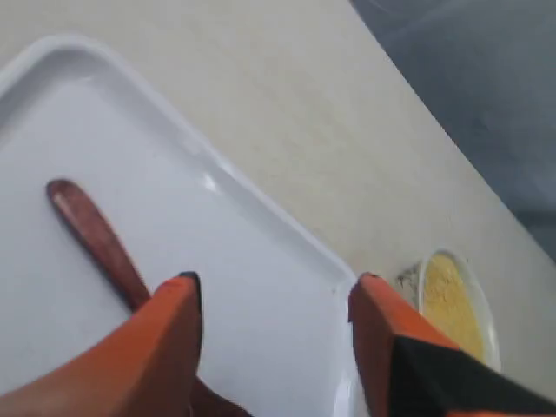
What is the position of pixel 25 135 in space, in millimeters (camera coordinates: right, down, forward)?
(-106, -23, 182)

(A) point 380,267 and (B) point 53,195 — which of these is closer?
(B) point 53,195

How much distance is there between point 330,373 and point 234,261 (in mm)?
103

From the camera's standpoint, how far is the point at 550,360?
60.8 cm

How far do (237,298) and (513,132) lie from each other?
614 millimetres

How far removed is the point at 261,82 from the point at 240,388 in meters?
0.20

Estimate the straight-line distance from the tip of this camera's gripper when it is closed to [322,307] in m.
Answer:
0.18

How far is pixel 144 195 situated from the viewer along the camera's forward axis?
0.22m

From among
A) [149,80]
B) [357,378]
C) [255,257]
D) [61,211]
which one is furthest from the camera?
[357,378]

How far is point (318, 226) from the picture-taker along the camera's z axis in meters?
0.32

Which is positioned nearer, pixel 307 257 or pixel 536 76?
pixel 307 257

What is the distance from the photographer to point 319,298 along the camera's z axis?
0.964ft

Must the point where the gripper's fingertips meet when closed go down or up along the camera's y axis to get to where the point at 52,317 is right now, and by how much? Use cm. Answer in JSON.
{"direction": "down", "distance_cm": 2.0}

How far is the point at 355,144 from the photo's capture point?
0.39m

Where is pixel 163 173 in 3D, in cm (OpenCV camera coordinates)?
(-6.0, -0.8, 22.7)

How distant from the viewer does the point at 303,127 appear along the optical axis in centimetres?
33.4

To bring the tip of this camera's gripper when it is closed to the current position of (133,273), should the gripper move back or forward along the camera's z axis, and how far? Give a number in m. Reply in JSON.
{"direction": "forward", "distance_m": 0.067}

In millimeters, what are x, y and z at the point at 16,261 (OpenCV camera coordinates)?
(-102, 28, 169)

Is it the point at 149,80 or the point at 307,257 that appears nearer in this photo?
the point at 149,80

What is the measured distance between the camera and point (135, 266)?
0.20 metres

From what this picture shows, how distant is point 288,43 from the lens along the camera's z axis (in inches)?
13.62

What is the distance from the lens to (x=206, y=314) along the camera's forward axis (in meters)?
0.23

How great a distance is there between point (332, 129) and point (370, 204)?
0.249ft

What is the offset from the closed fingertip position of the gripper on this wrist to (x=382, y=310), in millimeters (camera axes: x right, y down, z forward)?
(22, -5, -25)

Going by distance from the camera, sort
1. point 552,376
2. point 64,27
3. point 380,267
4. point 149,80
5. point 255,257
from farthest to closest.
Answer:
point 552,376 > point 380,267 > point 255,257 > point 149,80 > point 64,27

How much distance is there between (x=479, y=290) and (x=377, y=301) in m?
0.31

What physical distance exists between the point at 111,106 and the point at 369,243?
0.770ft
